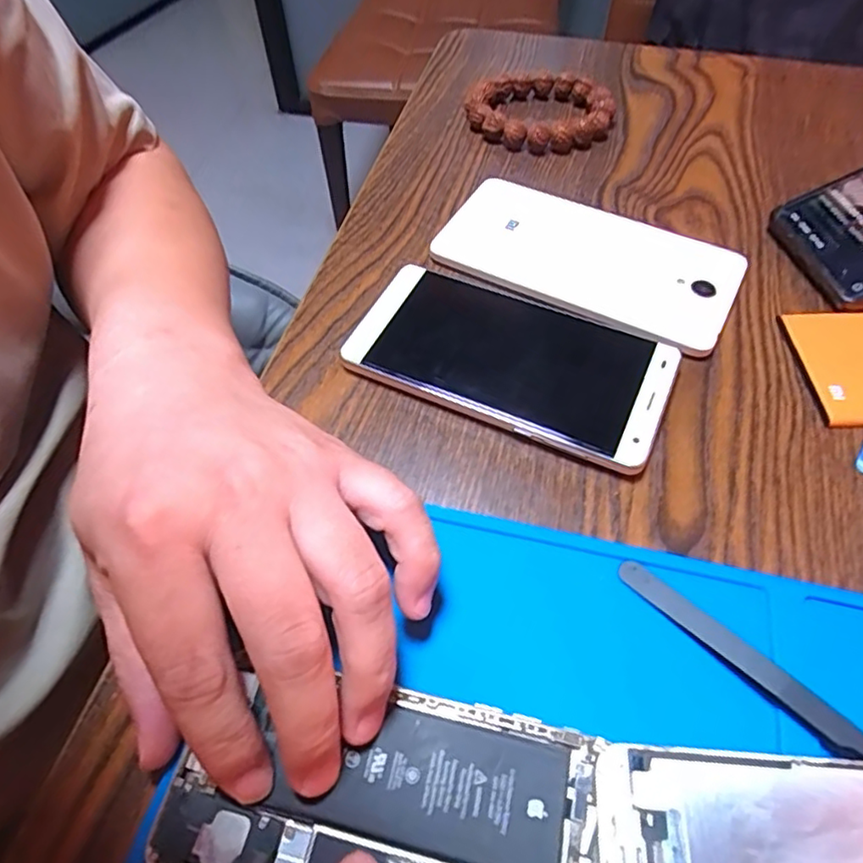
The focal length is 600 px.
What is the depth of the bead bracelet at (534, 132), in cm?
38.7
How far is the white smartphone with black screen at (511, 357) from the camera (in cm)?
27.7
